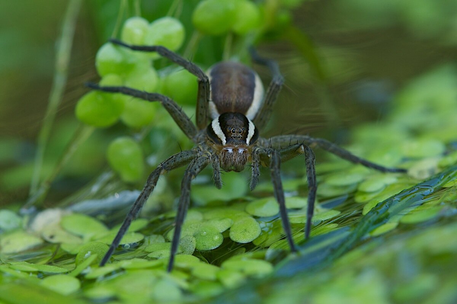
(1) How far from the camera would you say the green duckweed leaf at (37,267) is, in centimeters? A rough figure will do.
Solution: Depth: 7 cm.
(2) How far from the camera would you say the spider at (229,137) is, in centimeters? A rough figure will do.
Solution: Depth: 9 cm.
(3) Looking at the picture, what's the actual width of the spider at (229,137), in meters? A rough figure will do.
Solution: Something like 0.04 m.
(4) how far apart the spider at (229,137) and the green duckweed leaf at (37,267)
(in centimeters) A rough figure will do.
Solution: Looks like 3 cm.
